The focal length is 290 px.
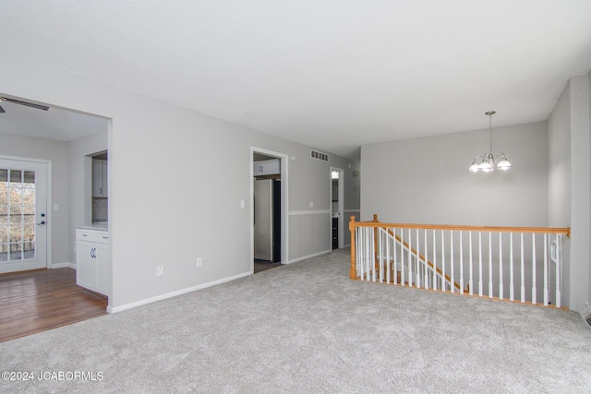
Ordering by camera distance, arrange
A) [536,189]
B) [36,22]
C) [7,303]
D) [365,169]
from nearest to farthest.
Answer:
[36,22] → [7,303] → [536,189] → [365,169]

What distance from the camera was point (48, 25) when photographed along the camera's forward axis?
2.08 meters

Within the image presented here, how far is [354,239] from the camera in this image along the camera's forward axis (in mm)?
4496

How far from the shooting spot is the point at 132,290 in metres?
3.26

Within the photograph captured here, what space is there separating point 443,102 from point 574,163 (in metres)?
1.49

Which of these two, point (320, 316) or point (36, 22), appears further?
point (320, 316)

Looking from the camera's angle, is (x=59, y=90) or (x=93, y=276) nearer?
(x=59, y=90)

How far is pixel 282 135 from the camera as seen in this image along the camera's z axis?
533 centimetres

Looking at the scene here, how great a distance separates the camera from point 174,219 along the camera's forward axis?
12.1ft

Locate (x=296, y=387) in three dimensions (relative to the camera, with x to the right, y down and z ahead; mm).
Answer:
(9, 1168, 1808)

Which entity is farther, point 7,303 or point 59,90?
point 7,303

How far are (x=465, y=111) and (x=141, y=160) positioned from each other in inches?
168

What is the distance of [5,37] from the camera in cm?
222

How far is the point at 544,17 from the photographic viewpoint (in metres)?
2.05

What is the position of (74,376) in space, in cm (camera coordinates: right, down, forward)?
(-147, 119, 195)

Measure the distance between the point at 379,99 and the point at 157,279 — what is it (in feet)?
11.3

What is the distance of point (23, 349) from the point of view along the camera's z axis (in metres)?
2.32

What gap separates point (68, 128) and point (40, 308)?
9.66 feet

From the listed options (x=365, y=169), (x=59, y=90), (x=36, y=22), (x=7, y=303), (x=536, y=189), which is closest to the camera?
(x=36, y=22)

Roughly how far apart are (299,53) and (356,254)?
3250 mm

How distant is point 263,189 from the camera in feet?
19.0

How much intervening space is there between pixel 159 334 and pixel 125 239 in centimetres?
118

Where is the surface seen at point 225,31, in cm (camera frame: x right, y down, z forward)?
(-52, -122, 218)
